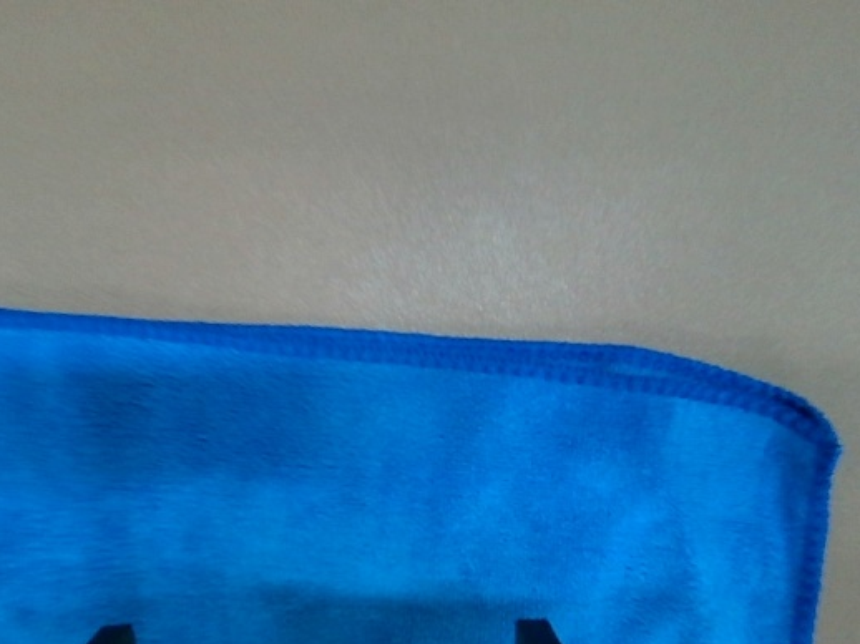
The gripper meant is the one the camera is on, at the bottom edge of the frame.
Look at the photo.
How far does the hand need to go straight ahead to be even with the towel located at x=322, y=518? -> around 16 mm
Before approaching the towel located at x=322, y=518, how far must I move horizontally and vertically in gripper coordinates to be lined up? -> left by 2 mm / up by 26 mm
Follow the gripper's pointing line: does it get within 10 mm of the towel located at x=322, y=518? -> no
